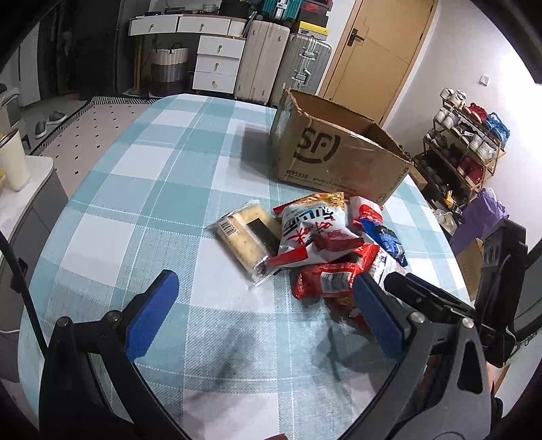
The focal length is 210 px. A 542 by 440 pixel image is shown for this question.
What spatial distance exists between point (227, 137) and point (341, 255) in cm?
28.1

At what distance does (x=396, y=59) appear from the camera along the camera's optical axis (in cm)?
151.2

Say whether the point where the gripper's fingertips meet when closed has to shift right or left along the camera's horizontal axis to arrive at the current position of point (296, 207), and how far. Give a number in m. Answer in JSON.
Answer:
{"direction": "right", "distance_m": 0.030}

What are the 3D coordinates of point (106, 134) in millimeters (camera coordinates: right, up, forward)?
(-989, 480, 952)

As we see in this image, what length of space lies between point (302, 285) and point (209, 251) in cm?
9.9

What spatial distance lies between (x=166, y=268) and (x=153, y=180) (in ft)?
0.418

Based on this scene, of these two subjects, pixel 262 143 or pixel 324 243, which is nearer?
pixel 324 243

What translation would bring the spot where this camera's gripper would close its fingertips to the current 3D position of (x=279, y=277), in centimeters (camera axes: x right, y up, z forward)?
(1.5, -3.1, 7.3)

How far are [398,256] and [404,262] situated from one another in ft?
0.071

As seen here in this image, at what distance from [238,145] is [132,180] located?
18.6 centimetres

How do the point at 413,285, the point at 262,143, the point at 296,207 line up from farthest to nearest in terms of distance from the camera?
the point at 262,143, the point at 296,207, the point at 413,285

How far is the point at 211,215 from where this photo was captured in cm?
23.2

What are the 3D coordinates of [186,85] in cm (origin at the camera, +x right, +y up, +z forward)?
(-70.6, 112.7, 150.6)

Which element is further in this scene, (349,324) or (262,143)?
(262,143)

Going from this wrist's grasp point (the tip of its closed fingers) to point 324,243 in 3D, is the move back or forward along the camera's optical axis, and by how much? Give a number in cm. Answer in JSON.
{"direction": "forward", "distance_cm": 4.2}

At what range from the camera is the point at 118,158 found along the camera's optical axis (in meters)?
0.250

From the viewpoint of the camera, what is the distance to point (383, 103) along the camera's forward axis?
198.6 cm

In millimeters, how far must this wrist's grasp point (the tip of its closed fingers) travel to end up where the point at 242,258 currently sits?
69

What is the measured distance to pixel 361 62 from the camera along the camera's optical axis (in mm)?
1626

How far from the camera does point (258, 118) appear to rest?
1.452 feet

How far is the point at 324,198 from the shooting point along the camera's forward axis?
0.703 feet

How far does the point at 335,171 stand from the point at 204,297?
0.231 metres

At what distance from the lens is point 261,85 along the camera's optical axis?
1.457 meters

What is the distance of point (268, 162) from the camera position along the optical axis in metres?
0.330

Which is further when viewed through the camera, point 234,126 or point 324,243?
point 234,126

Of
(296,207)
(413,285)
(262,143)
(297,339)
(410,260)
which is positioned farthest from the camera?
(262,143)

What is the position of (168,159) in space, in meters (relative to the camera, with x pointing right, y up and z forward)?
(-0.142, 0.077, 0.275)
